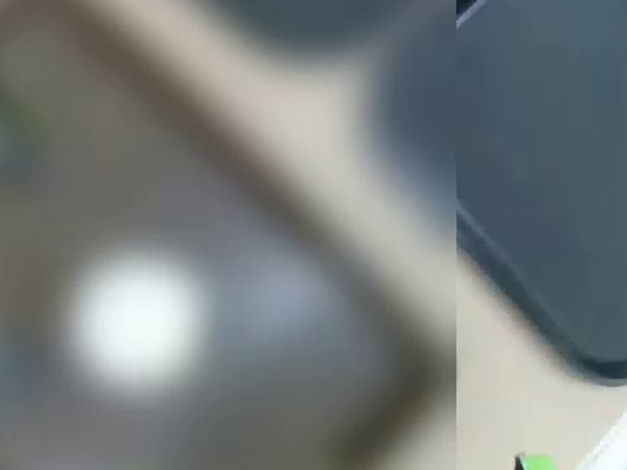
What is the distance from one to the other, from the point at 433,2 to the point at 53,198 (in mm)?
266

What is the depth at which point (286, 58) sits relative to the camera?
14.33 inches

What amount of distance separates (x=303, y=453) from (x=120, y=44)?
0.910 ft

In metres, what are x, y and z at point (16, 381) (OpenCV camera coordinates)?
(-0.188, 0.089, 0.348)

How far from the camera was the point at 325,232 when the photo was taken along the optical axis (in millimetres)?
358

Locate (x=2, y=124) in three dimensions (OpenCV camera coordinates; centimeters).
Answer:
(-20.0, -7.6, 35.9)

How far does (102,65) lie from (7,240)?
4.94 inches

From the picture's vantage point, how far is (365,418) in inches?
13.76

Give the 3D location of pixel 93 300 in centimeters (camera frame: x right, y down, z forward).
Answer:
(-13.2, 3.8, 35.2)

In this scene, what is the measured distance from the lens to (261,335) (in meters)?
0.352

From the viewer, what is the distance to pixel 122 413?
347 millimetres

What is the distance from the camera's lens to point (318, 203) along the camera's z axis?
0.359 metres

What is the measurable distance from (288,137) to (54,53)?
0.535ft

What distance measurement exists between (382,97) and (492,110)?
68 millimetres

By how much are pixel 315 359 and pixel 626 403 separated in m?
0.207

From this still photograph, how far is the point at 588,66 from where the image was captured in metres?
0.364

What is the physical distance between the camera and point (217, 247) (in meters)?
0.355

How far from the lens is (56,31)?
0.364m
